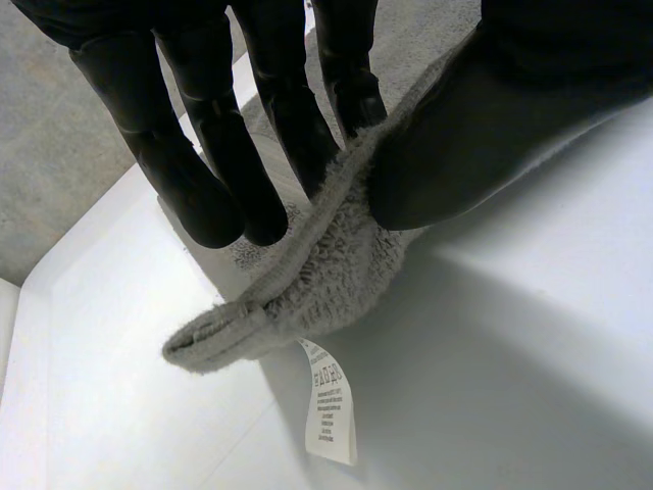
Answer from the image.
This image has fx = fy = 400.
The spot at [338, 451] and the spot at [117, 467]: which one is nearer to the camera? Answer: The spot at [338, 451]
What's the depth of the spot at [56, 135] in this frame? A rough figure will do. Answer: 543 millimetres
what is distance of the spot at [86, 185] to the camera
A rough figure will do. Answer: 581 millimetres
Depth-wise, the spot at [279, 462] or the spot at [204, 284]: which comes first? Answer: The spot at [279, 462]
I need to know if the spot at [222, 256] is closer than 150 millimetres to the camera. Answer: No
